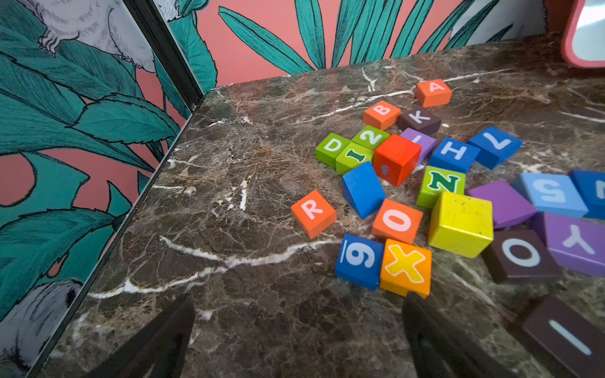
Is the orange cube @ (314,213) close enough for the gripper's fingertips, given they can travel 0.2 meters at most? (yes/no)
Yes
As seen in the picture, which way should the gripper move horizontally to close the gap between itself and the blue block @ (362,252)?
Right
